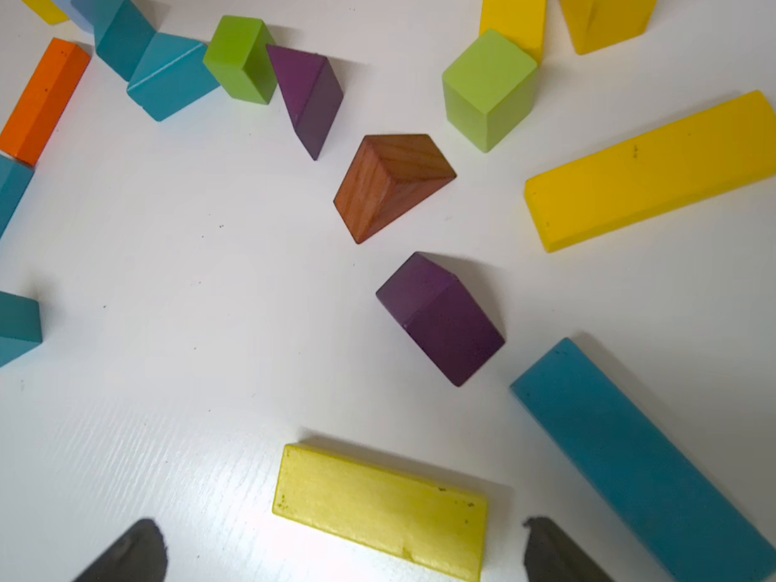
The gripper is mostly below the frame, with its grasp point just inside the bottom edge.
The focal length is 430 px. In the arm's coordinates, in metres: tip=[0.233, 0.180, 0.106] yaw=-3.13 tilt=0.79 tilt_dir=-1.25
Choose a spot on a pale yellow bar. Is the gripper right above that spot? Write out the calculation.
Pale yellow bar: pixel (381, 509)
Spot straight below the gripper: (401, 495)
Offset right in the image: about -0.008 m
Offset up in the image: about -0.005 m
Image right, in the arm's axes = (cos(yaw), sin(yaw)) = (cos(-3.13), sin(-3.13)) = (-1.000, -0.012)
Image up, in the arm's axes = (-sin(yaw), cos(yaw)) = (0.012, -1.000)
Move = offset right * image right + offset up * image up = -0.008 * (-1.000, -0.012) + (-0.005) * (0.012, -1.000) = (0.008, 0.005) m
Goal = tip + move = (0.233, 0.180) + (0.008, 0.005) = (0.241, 0.185) m
Distance to move = sqrt(0.008^2 + 0.005^2) = 0.009 m
Lined up (within 0.02 m)? 0.009 < 0.02, so yes
